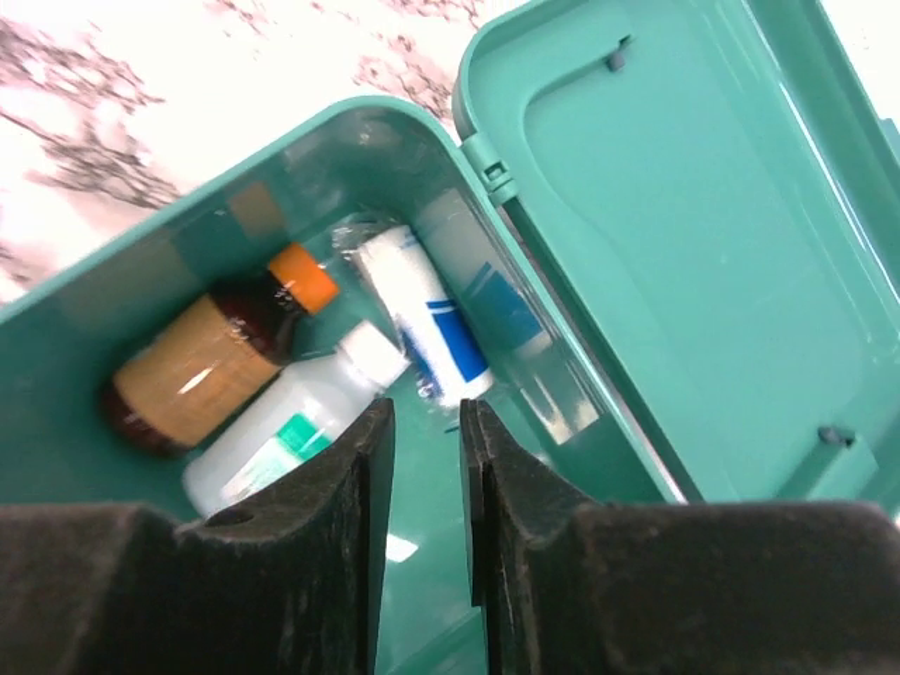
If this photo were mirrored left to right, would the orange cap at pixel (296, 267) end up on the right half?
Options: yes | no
yes
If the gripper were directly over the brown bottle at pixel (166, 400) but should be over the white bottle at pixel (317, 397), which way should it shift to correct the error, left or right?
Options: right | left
right
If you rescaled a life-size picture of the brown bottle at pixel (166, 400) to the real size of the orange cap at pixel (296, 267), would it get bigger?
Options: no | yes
no
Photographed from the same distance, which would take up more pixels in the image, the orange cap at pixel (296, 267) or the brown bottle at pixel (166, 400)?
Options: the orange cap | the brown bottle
the brown bottle
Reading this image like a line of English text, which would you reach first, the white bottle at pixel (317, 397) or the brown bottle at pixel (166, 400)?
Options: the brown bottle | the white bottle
the brown bottle
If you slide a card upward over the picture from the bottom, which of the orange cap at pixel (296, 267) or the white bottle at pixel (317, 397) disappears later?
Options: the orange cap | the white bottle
the orange cap
